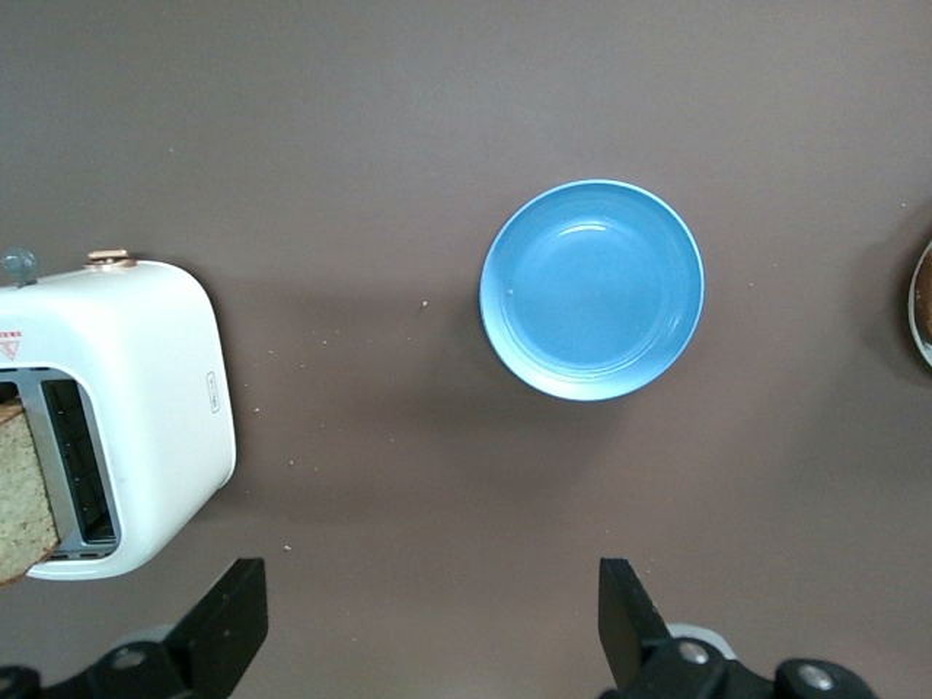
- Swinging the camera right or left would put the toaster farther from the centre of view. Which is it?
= right
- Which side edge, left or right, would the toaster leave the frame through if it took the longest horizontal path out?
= right
